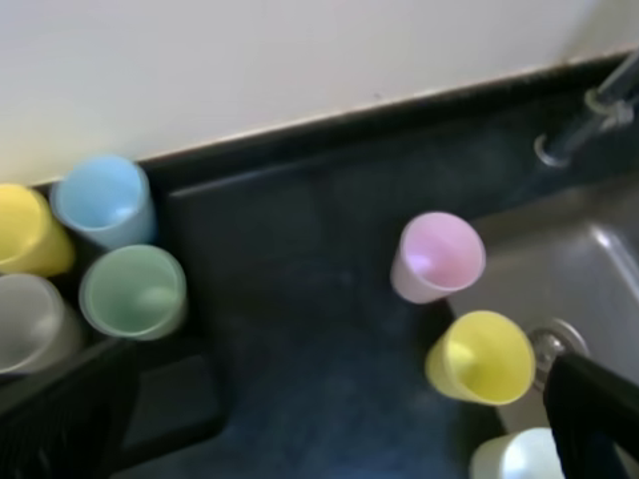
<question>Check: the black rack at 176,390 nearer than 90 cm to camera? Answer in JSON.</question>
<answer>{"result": true}</answer>
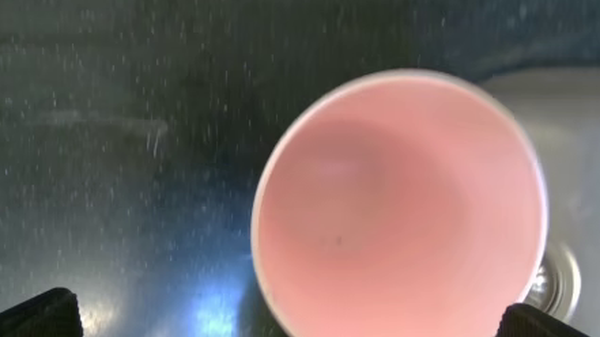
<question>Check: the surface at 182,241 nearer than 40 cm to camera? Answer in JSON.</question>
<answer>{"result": true}</answer>
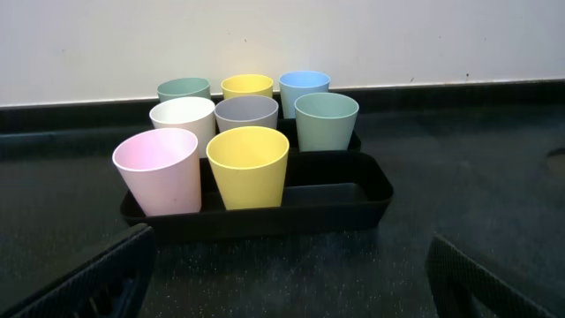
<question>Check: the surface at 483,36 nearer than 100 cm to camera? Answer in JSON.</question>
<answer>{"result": true}</answer>
